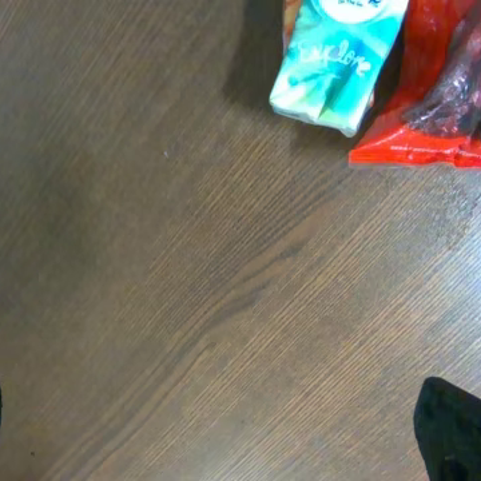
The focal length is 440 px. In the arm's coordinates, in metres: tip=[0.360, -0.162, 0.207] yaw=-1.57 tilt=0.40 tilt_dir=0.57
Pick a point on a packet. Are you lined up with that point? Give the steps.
Packet: at (345, 28)
Going straight down, the gripper lands at: (275, 261)
Offset right in the image ≈ 0.039 m
Offset up in the image ≈ 0.135 m
Image right, in the arm's axes = (cos(yaw), sin(yaw)) = (cos(-1.57), sin(-1.57)) = (0.001, -1.000)
Image up, in the arm's axes = (-sin(yaw), cos(yaw)) = (1.000, 0.001)
Move = offset right · image right + offset up · image up = 0.039 · (0.001, -1.000) + 0.135 · (1.000, 0.001) = (0.135, -0.039) m
Target = tip + move = (0.360, -0.162) + (0.135, -0.039) = (0.495, -0.201) m
Distance to move = √(0.135² + (-0.039)²) = 0.141 m
Lined up (within 0.02 m)? 0.141 ≥ 0.02, so no
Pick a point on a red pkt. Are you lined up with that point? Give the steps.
Red pkt: at (454, 119)
Going straight down, the gripper lands at: (275, 261)
Offset right in the image ≈ 0.094 m
Offset up in the image ≈ 0.085 m
Image right, in the arm's axes = (cos(yaw), sin(yaw)) = (cos(-1.57), sin(-1.57)) = (0.001, -1.000)
Image up, in the arm's axes = (-sin(yaw), cos(yaw)) = (1.000, 0.001)
Move = offset right · image right + offset up · image up = 0.094 · (0.001, -1.000) + 0.085 · (1.000, 0.001) = (0.085, -0.094) m
Target = tip + move = (0.360, -0.162) + (0.085, -0.094) = (0.445, -0.256) m
Distance to move = √(0.085² + (-0.094)²) = 0.127 m
Lined up (within 0.02 m)? 0.127 ≥ 0.02, so no
